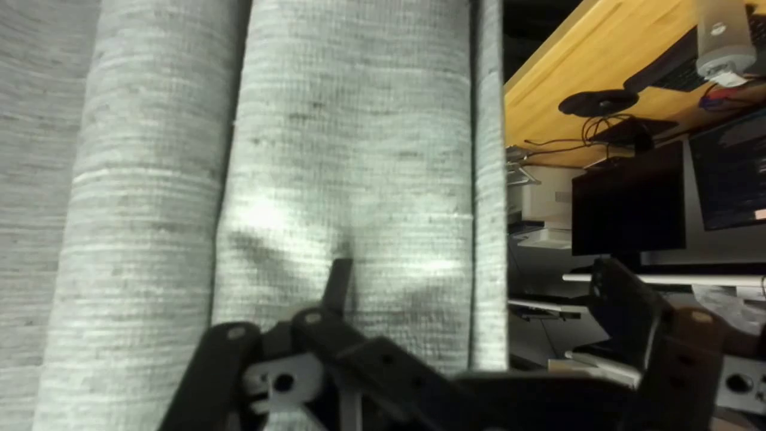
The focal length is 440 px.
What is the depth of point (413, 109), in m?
0.180
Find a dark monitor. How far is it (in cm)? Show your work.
Pixel: (629, 219)
Edges: (626, 160), (629, 252)
Apparent size = sqrt((629 - 626)^2 + (252 - 160)^2) = 92 px
Real size ≈ 35.6 cm
Distance = focal length * real size / apparent size = 440 * 35.6 / 92 = 170.3 cm
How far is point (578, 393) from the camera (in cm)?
9.1
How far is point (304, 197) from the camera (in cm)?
16.6
